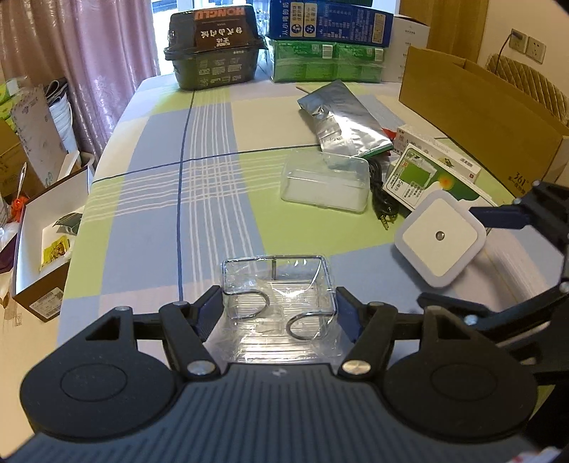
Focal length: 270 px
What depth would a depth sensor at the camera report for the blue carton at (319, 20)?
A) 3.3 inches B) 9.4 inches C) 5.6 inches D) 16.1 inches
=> D)
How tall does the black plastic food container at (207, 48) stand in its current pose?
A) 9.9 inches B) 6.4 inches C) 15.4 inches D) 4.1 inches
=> B)
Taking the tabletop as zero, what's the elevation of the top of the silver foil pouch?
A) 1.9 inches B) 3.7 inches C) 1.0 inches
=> A)
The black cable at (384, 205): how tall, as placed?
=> 0.7 inches
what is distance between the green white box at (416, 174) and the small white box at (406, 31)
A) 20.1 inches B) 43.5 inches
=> A)
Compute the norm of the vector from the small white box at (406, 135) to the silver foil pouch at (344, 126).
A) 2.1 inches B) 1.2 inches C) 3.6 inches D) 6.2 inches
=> C)
